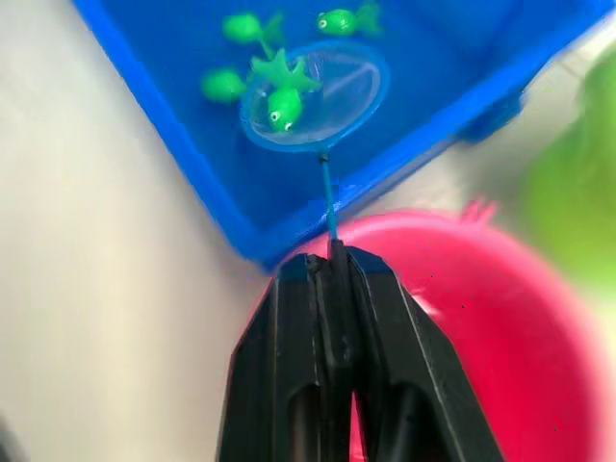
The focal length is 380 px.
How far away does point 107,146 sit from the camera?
0.242m

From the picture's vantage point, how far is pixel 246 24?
0.778 feet

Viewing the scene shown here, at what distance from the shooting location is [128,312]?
214 millimetres

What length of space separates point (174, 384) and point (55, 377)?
2.64 inches

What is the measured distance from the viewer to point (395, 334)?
61mm

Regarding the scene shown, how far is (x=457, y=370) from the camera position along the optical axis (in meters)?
0.058

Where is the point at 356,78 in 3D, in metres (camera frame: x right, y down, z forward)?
(0.026, -0.078, 0.196)

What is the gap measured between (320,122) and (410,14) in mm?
130

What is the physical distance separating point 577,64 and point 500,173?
0.088 m

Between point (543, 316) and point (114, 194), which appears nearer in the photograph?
point (543, 316)

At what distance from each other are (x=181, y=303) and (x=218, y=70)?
0.477ft

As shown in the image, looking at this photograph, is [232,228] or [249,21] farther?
[249,21]

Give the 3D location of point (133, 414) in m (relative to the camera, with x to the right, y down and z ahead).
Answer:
(-0.093, 0.099, 0.198)

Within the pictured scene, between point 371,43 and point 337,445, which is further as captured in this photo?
point 371,43

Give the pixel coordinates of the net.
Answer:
[316,96]

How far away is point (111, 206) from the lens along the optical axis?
23.2 centimetres

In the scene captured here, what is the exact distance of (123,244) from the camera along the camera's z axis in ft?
0.737

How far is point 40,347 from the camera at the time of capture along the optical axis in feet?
0.687
